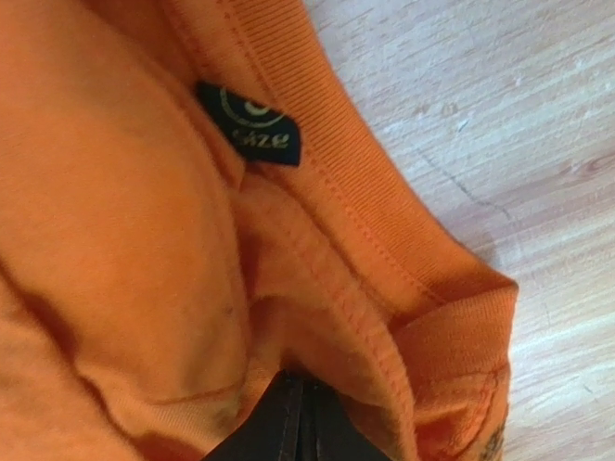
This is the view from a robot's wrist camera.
Considering only the vertical axis of the image, is the orange cloth near (30, 287) down or up from the small dark label?

down

To bring the orange cloth near (30, 287) to the small dark label, should the robot move it toward the left or the right side of the image?

right

